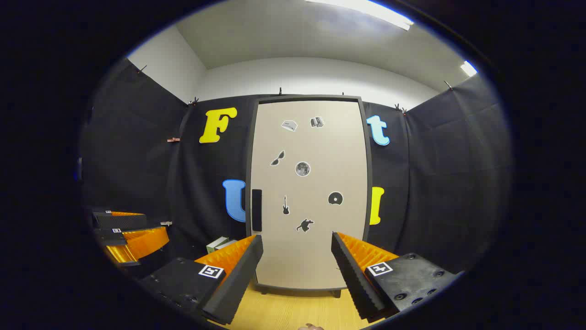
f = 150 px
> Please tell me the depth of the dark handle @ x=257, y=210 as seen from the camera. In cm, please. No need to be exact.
approximately 42 centimetres
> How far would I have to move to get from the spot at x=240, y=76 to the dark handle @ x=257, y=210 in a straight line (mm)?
approximately 1576 millimetres
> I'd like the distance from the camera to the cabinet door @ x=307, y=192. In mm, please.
approximately 426 millimetres
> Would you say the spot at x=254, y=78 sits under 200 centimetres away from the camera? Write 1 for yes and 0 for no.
1
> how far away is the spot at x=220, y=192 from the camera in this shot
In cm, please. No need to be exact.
approximately 90 centimetres
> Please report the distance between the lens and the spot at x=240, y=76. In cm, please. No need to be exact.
approximately 122 centimetres
